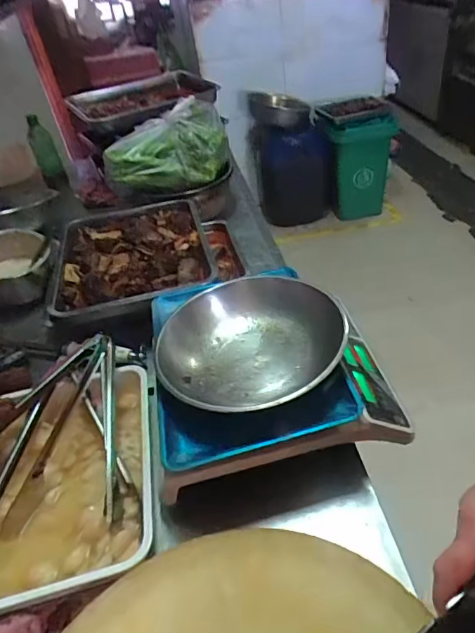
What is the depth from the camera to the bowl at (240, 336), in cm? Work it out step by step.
Edges: (155, 344), (346, 343)
True span parallel to the image plane ≈ 25.4 cm
Span in pixels = √((346 − 155)² + (344 − 343)²) = 191 px
Focal length ≈ 460 px
Distance = focal length × true span ÷ span in pixels = 460 × 25.4 ÷ 191 = 61.2 cm
